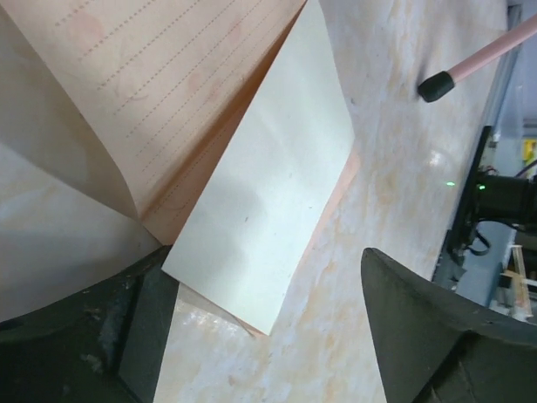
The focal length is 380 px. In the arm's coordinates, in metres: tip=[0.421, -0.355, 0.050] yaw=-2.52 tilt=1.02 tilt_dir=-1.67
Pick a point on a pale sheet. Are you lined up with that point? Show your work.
Pale sheet: at (246, 233)
Where the gripper would land if lowered straight down: (229, 248)
Gap right in the picture ≈ 0.011 m
Gap up in the picture ≈ 0.005 m
Picture right, in the arm's axes = (cos(yaw), sin(yaw)) = (cos(-2.52), sin(-2.52)) = (-0.813, -0.582)
Picture up, in the arm's axes = (-sin(yaw), cos(yaw)) = (0.582, -0.813)
Move = gap right × picture right + gap up × picture up = 0.011 × (-0.813, -0.582) + 0.005 × (0.582, -0.813) = (-0.006, -0.010) m
Goal = tip + move = (0.421, -0.355) + (-0.006, -0.010) = (0.415, -0.365) m
Distance to move = √((-0.006)² + (-0.010)²) = 0.012 m
Lined up (within 0.02 m)? 0.012 < 0.02, so yes
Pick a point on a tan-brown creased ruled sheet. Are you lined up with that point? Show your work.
Tan-brown creased ruled sheet: at (151, 60)
Where the gripper would land if lowered straight down: (229, 248)
Gap right in the picture ≈ -0.030 m
Gap up in the picture ≈ 0.073 m
Picture right, in the arm's axes = (cos(yaw), sin(yaw)) = (cos(-2.52), sin(-2.52)) = (-0.813, -0.582)
Picture up, in the arm's axes = (-sin(yaw), cos(yaw)) = (0.582, -0.813)
Move = gap right × picture right + gap up × picture up = -0.030 × (-0.813, -0.582) + 0.073 × (0.582, -0.813) = (0.067, -0.042) m
Goal = tip + move = (0.421, -0.355) + (0.067, -0.042) = (0.488, -0.397) m
Distance to move = √(0.067² + (-0.042)²) = 0.079 m
Lined up (within 0.02 m)? 0.079 ≥ 0.02, so no
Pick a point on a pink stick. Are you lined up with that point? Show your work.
Pink stick: at (526, 32)
Where the gripper would land if lowered straight down: (229, 248)
Gap right in the picture ≈ 0.270 m
Gap up in the picture ≈ 0.134 m
Picture right, in the arm's axes = (cos(yaw), sin(yaw)) = (cos(-2.52), sin(-2.52)) = (-0.813, -0.582)
Picture up, in the arm's axes = (-sin(yaw), cos(yaw)) = (0.582, -0.813)
Move = gap right × picture right + gap up × picture up = 0.270 × (-0.813, -0.582) + 0.134 × (0.582, -0.813) = (-0.142, -0.266) m
Goal = tip + move = (0.421, -0.355) + (-0.142, -0.266) = (0.279, -0.621) m
Distance to move = √((-0.142)² + (-0.266)²) = 0.302 m
Lined up (within 0.02 m)? 0.302 ≥ 0.02, so no
